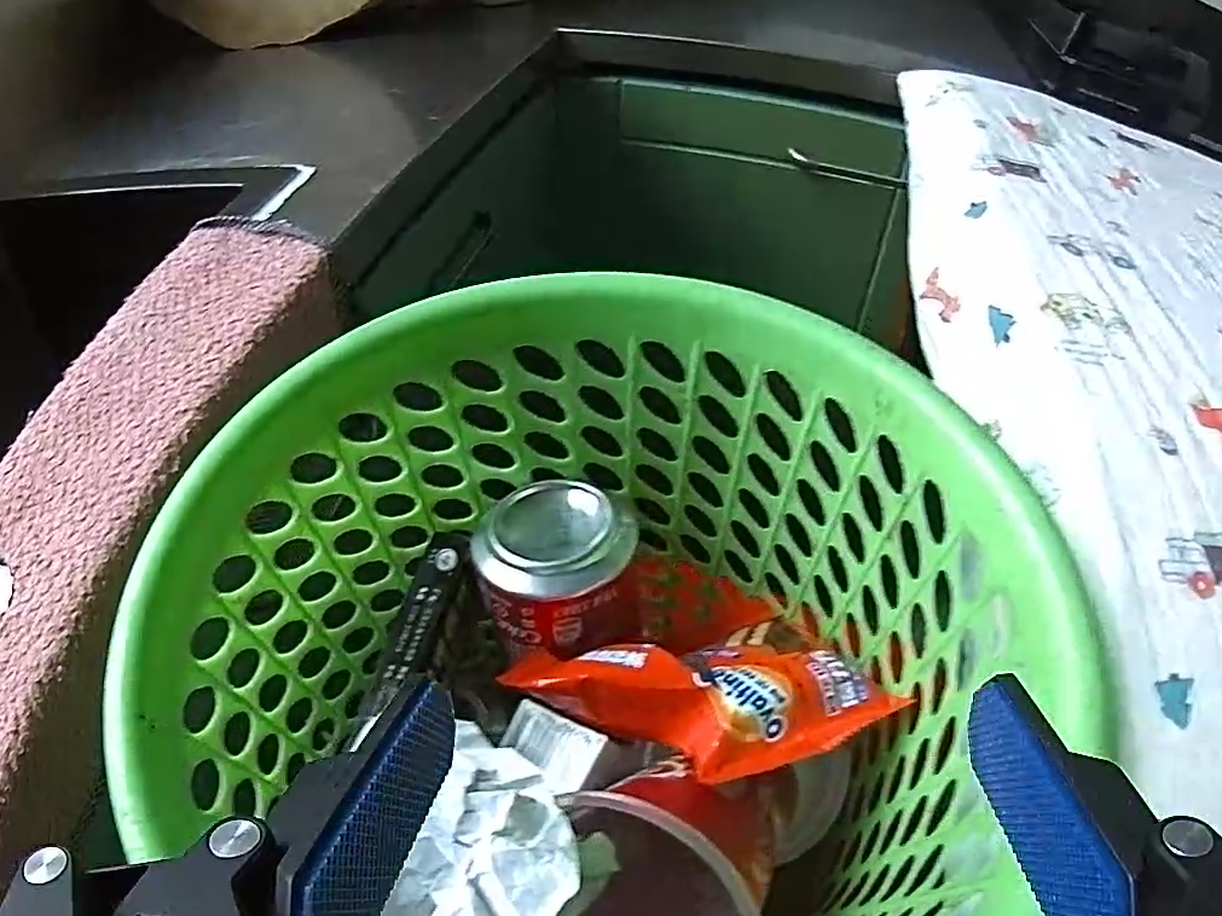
Operator: Find the true width of the red can located at column 555, row 550. [millimeters]
Robot: A gripper closing on the red can located at column 555, row 550 needs an opening of about 57 mm.
Operator: closer to camera: the orange snack wrapper located at column 736, row 708 or the green basket located at column 776, row 452?
Robot: The nearer to the camera, of the orange snack wrapper located at column 736, row 708 and the green basket located at column 776, row 452, is the orange snack wrapper.
Operator: How long would a straight line from the orange snack wrapper located at column 736, row 708 to the red can located at column 555, row 550 be, in millimeters?
Robot: Straight-line distance, the orange snack wrapper located at column 736, row 708 to the red can located at column 555, row 550: 87 mm.
